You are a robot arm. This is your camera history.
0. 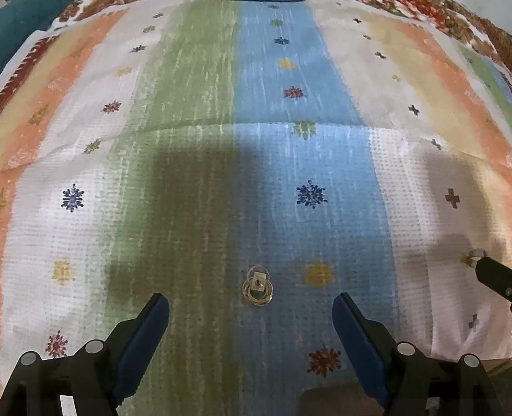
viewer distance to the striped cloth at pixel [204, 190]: 18.3cm.
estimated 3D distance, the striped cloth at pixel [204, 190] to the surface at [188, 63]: 17.3cm.
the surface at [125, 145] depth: 19.6cm.
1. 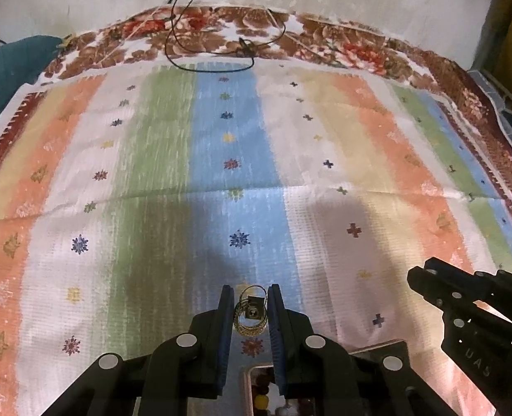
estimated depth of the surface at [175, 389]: 5.0cm.
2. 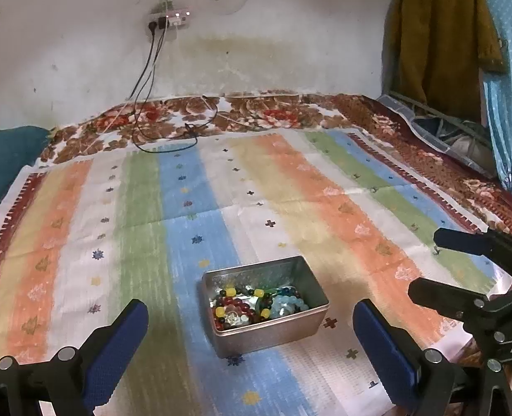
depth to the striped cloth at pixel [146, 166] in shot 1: 32.8cm.
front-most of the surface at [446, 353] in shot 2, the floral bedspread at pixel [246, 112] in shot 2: The surface at [446, 353] in shot 2.
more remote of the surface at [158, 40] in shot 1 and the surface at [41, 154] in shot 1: The surface at [158, 40] in shot 1.
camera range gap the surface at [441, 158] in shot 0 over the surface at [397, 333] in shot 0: 6.4cm.
